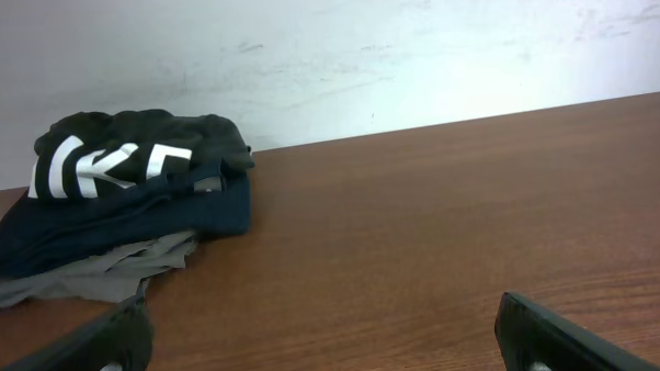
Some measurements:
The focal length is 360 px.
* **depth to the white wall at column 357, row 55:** 57cm
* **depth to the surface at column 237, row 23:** 53cm
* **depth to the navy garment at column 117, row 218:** 35cm
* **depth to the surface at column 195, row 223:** 36cm
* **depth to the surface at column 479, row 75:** 60cm
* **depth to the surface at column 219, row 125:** 47cm
